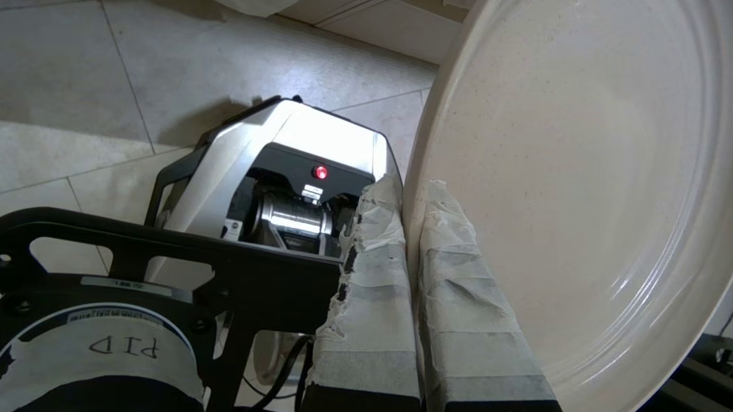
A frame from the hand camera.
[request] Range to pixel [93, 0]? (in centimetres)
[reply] ~90.5 centimetres
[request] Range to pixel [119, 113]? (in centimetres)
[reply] ~96.8 centimetres
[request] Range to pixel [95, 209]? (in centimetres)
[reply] ~96.9 centimetres
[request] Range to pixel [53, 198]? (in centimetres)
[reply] ~94.3 centimetres
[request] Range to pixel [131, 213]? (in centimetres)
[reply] ~100.9 centimetres
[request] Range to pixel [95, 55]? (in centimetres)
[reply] ~92.8 centimetres
